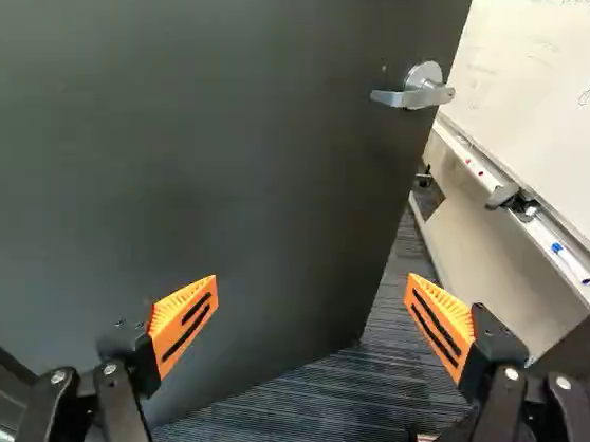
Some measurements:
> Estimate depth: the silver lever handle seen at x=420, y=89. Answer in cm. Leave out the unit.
42.5
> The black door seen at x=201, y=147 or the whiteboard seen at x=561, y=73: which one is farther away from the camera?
whiteboard
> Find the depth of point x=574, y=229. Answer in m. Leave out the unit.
0.587
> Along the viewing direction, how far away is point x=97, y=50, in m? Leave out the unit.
0.316
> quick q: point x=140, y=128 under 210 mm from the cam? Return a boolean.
false
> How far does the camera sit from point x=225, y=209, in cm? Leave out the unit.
50.5
